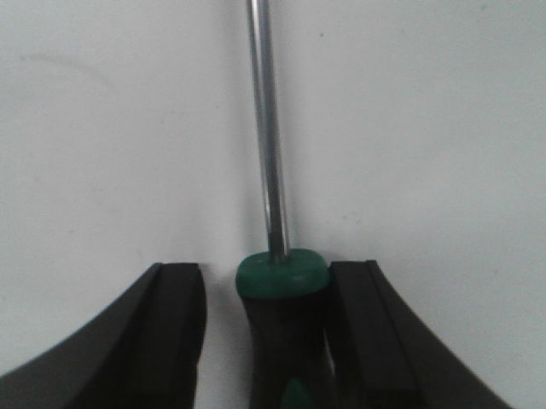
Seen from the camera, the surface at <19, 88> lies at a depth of 126 mm.
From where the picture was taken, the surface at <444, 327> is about 145 mm away.
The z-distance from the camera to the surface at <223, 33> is 126 mm.
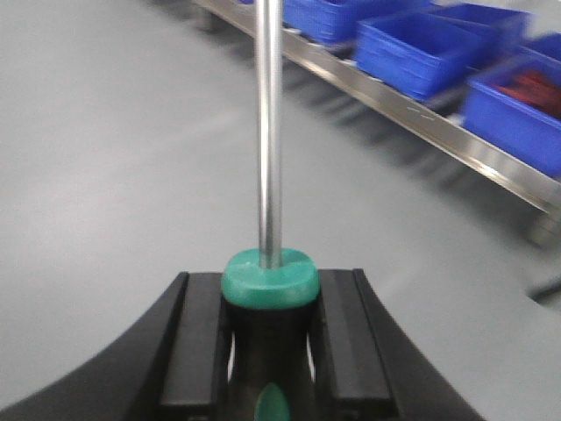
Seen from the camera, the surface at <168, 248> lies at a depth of 1447 mm.
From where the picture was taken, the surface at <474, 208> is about 1653 mm away.
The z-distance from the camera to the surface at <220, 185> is 1662 mm.
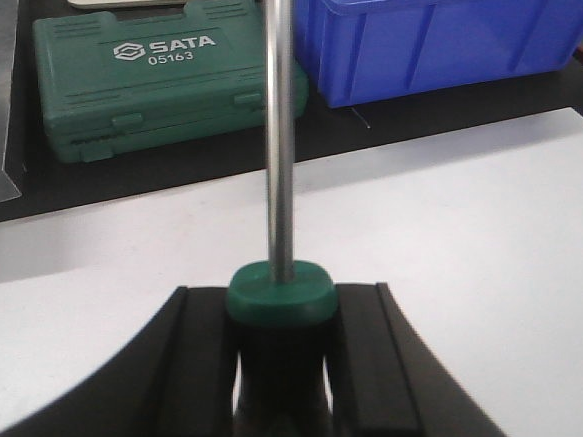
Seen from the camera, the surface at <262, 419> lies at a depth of 101 mm.
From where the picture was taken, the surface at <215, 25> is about 735 mm away.
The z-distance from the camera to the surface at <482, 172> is 724 mm.
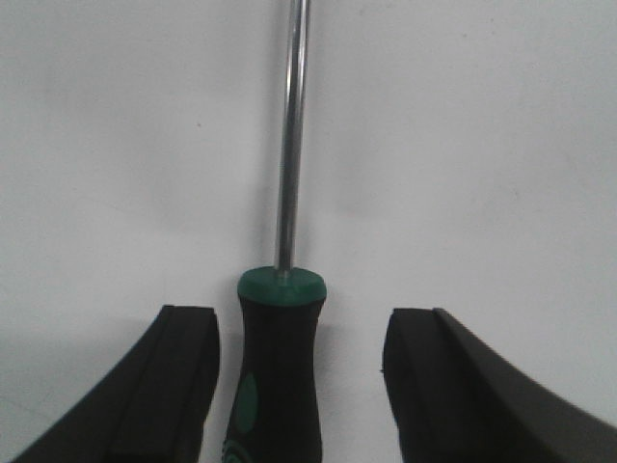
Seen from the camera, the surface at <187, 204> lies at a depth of 148 mm.
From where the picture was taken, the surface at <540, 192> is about 161 mm away.
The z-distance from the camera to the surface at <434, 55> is 150 mm.
